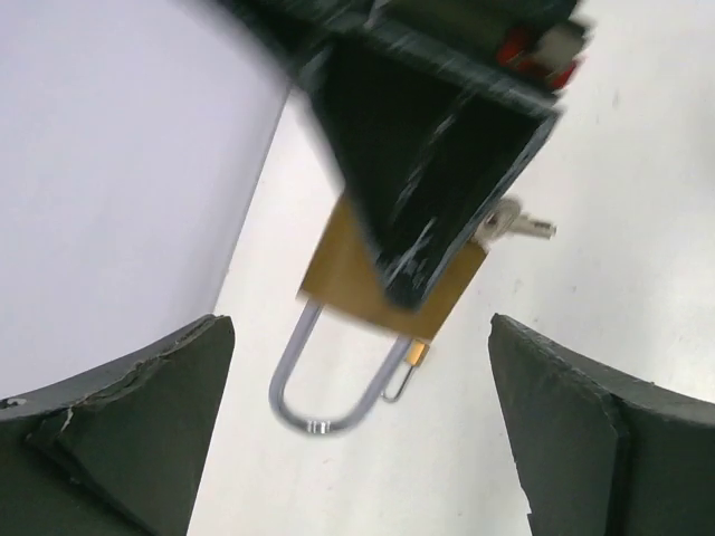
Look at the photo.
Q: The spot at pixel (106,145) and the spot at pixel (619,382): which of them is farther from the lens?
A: The spot at pixel (106,145) is further.
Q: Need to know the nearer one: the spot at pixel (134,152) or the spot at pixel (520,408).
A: The closer one is the spot at pixel (520,408).
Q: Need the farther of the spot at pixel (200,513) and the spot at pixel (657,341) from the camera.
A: The spot at pixel (200,513), by depth.
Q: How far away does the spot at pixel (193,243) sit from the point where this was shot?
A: Its depth is about 694 millimetres.
